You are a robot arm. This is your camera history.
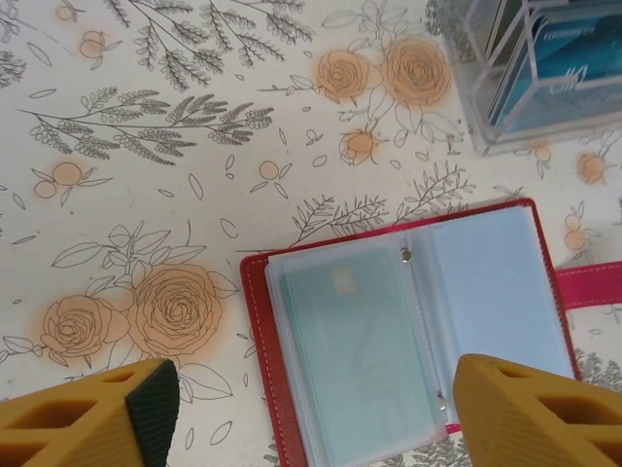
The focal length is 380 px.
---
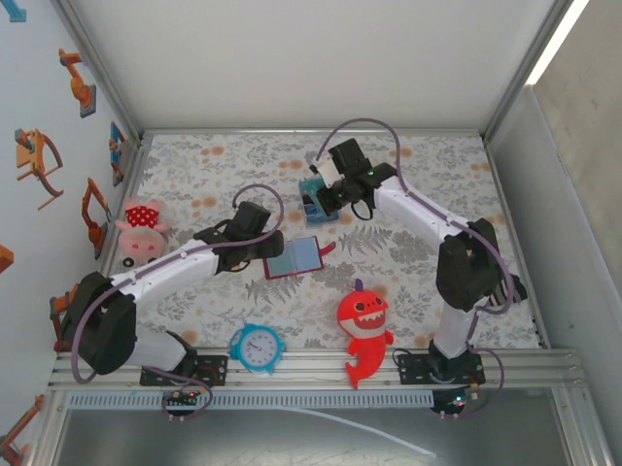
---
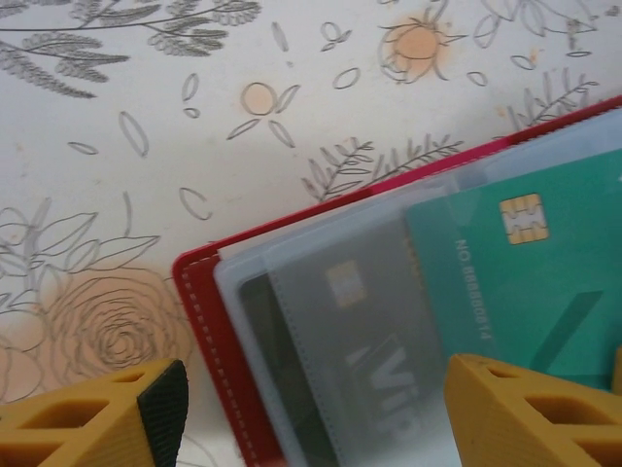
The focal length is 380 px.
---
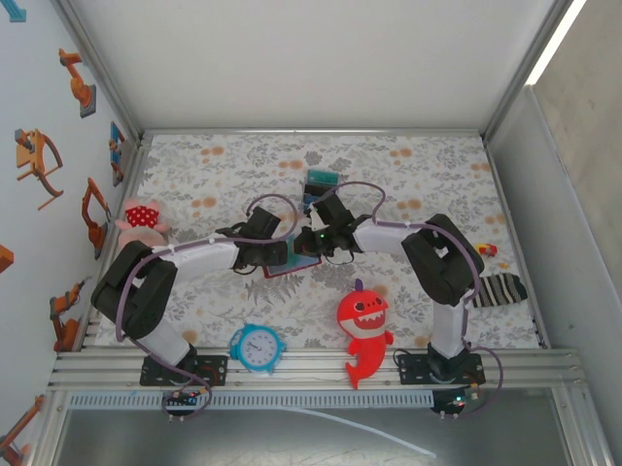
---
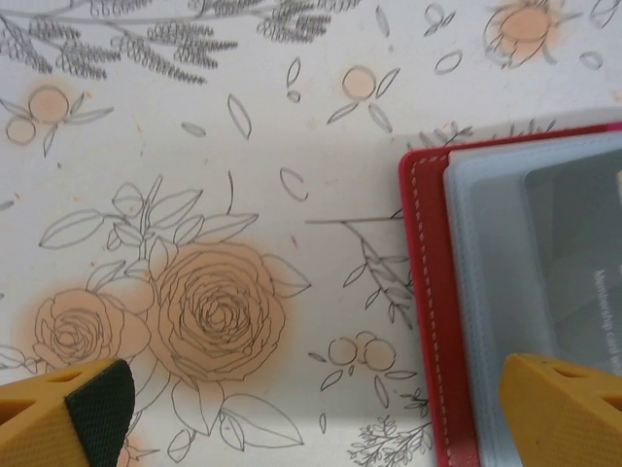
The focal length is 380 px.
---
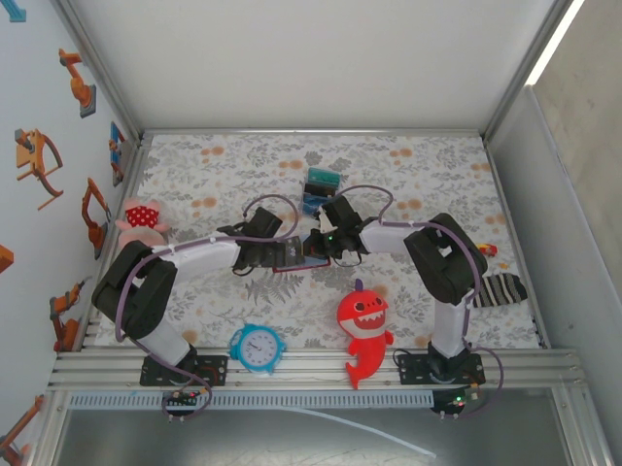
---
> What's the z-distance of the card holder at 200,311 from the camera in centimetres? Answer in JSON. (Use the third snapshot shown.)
{"estimate_cm": 9.9}
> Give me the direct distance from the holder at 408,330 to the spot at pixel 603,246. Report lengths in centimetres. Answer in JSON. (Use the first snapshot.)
{"estimate_cm": 13.2}
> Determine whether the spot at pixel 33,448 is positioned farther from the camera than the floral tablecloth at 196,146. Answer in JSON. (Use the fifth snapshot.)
{"estimate": false}
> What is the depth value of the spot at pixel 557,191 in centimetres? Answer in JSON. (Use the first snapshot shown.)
{"estimate_cm": 21.3}
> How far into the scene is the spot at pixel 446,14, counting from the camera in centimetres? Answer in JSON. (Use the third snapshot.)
{"estimate_cm": 11.2}
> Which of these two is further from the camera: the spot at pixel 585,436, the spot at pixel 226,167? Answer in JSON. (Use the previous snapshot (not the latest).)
{"estimate": "spot at pixel 226,167"}
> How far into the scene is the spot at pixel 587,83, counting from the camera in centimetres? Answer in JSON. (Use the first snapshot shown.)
{"estimate_cm": 18.5}
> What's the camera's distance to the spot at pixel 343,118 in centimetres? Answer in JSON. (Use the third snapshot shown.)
{"estimate_cm": 10.9}
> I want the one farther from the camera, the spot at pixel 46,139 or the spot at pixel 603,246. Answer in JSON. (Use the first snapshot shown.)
{"estimate": "spot at pixel 603,246"}
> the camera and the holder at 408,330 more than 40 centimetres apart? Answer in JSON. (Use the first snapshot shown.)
{"estimate": false}
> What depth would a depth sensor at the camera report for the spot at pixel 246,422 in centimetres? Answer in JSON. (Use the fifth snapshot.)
{"estimate_cm": 11.2}
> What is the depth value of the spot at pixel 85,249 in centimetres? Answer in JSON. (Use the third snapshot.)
{"estimate_cm": 10.2}
